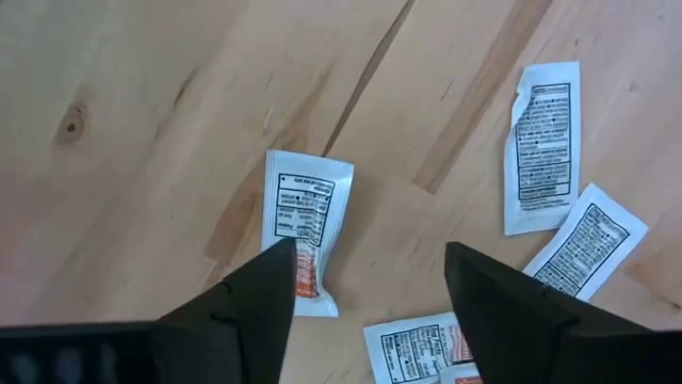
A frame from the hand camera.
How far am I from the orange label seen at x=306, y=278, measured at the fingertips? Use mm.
38 millimetres

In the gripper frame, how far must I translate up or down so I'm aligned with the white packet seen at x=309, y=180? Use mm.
16 millimetres up

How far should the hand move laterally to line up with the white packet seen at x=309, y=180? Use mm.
23 millimetres to the left

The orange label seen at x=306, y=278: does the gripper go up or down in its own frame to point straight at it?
down

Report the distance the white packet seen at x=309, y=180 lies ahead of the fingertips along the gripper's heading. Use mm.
26 millimetres

